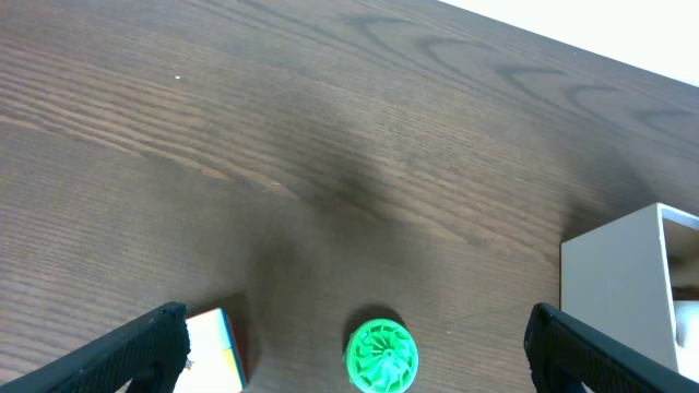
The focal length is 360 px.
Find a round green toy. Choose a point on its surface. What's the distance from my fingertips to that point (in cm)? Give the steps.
Where the fingertips would meet: pixel (349, 322), depth ≈ 9.5 cm
Round green toy: pixel (382, 349), depth ≈ 25.1 cm
Forward = object depth - fingertip depth = 25.1 - 9.5 = 15.6 cm
Right of the fingertips ≈ 2.2 cm
Down from the fingertips ≈ 7.5 cm
Total distance = √(forward² + right² + down²) = √(15.6² + 2.2² + 7.5²) = 17.4 cm
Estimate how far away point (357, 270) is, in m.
0.30
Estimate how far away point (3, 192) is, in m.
0.27
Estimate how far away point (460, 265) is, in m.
0.32
